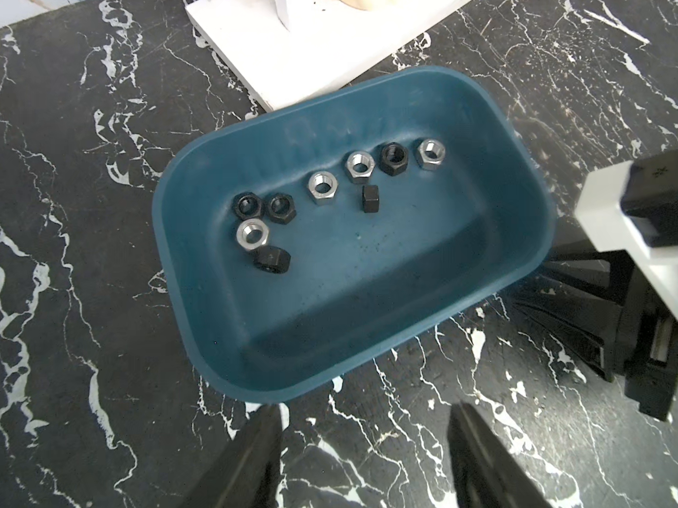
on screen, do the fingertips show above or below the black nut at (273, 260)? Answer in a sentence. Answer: In the shot, the fingertips are below the black nut at (273, 260).
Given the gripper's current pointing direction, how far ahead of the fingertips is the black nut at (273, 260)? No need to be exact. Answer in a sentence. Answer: Ignoring sideways offset, the black nut at (273, 260) is ahead of the fingertips along the gripper's pointing direction by 6 inches.
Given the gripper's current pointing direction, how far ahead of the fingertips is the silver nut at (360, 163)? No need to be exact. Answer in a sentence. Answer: Ignoring sideways offset, the silver nut at (360, 163) is ahead of the fingertips along the gripper's pointing direction by 9 inches.
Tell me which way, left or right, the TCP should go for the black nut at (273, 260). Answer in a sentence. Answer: The lateral correction needed for the black nut at (273, 260) is to the left.
